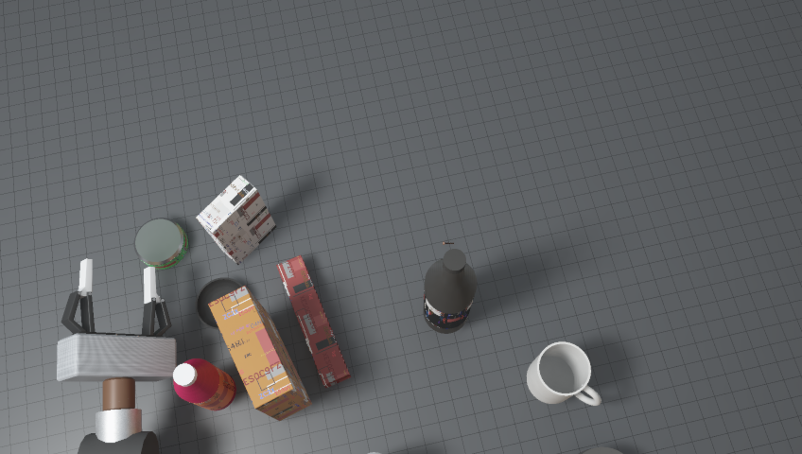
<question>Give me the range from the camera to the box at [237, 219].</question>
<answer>1.17 metres</answer>
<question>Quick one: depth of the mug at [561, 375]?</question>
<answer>1.23 metres</answer>
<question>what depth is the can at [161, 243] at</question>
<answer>1.28 metres</answer>
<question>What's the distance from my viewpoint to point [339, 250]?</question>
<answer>1.31 metres</answer>
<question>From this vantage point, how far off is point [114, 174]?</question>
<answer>1.36 metres</answer>
